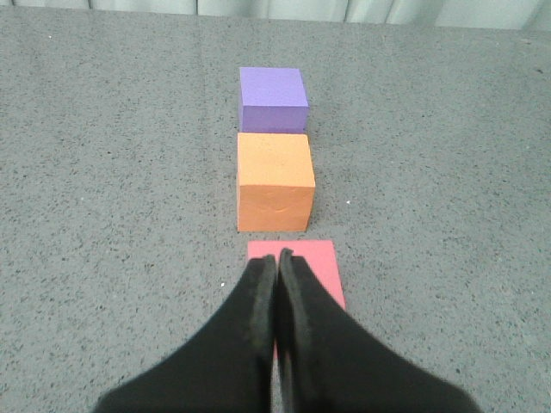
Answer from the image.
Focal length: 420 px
Input: Which is further into the scene, the purple cube at pixel <273, 98> or point <471, 27>? Answer in a sentence.
Output: Point <471, 27> is farther.
Input: How far away does point <509, 110> sit from the point where this was shot? Give it in centimetres. No need to be exact. Tell me briefly.
Output: Depth: 51 centimeters.
Input: Point <490, 259> — depth? Give it in centimetres. No need to be exact. Tell me briefly.
Output: 37 centimeters.
Input: point <428, 391> further than 4.2 centimeters from cam
Output: yes
Input: Check which of point <284, 35> and point <417, 348> is farther from the camera. Answer in a sentence.
Output: Point <284, 35> is further.
Input: Say how far the purple cube at pixel <273, 98> is from point <490, 259>. Give it in centimetres. No need to be exact. Tell me briefly.
Output: Looks like 24 centimeters.
